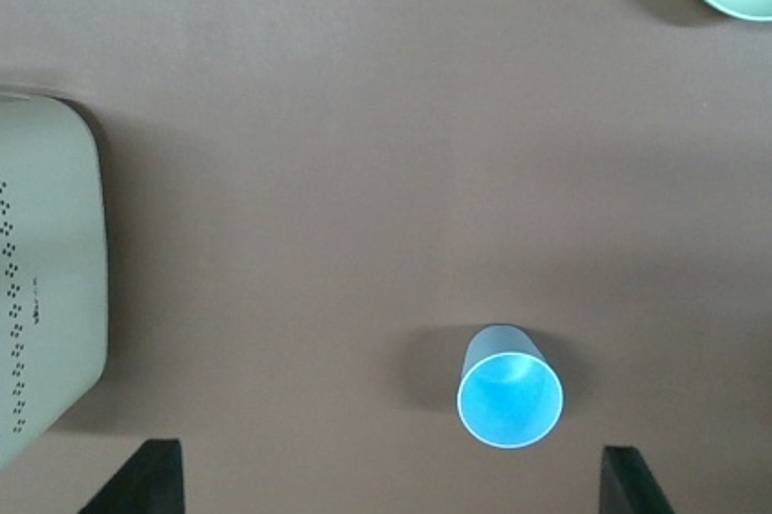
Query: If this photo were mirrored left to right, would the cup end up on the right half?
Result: no
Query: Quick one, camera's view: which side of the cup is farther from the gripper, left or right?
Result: right
